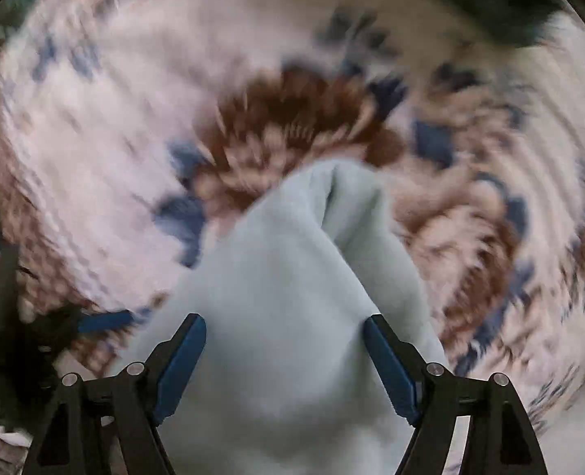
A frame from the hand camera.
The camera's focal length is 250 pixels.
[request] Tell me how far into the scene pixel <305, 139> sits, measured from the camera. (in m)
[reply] 0.187 m
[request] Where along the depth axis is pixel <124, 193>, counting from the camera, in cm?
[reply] 20.0 cm
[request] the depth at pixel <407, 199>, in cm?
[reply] 19.0 cm
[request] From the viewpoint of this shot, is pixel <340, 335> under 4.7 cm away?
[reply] no
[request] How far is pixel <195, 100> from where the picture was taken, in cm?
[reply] 18.5 cm
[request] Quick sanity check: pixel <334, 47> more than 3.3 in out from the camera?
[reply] yes
